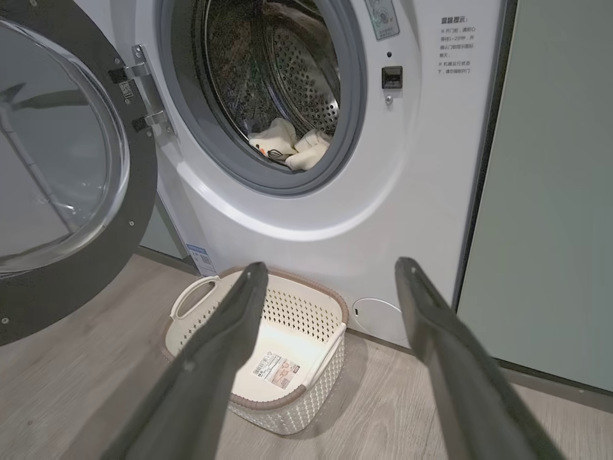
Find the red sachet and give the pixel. No red sachet visible.
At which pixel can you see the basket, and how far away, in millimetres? column 322, row 296, 542mm
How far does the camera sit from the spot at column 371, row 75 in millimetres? Approximately 329mm.
